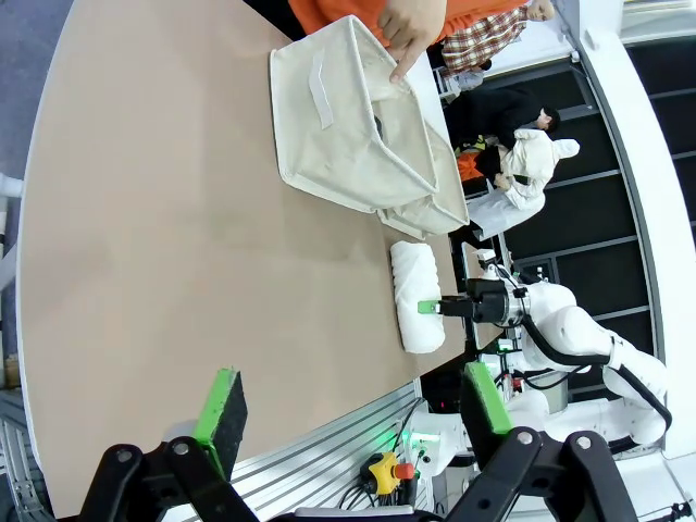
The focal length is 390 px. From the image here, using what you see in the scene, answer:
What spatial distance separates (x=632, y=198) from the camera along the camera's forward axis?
3.548m

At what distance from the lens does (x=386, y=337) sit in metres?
0.679

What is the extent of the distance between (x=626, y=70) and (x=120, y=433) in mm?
5144

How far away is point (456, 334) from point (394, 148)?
630 mm

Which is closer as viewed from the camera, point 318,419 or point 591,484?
point 591,484

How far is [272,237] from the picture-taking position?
45.3 cm

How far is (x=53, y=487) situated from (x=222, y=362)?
19.5 centimetres

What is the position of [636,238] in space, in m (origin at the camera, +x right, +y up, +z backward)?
(3.272, 0.327, -3.595)

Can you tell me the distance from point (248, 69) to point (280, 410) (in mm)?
426

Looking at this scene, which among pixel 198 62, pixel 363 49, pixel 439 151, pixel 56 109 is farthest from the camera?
pixel 439 151

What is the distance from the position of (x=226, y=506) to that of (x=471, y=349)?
2.086m

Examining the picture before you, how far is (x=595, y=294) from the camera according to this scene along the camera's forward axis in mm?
3853

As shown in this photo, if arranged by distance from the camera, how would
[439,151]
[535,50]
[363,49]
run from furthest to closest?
1. [535,50]
2. [439,151]
3. [363,49]

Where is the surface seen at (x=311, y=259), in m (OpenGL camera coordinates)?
(-0.046, 0.011, -0.518)

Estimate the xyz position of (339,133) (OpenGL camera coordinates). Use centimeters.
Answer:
(-0.8, 16.1, -45.6)

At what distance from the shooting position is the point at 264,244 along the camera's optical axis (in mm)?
438

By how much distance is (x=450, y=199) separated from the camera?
3.098 ft

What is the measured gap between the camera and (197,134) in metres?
0.370

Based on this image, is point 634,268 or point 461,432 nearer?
point 461,432

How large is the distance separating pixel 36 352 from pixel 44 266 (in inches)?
2.31

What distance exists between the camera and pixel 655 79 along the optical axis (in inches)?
123.31

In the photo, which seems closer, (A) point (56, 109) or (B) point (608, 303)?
(A) point (56, 109)

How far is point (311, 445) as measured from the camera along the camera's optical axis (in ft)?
2.166
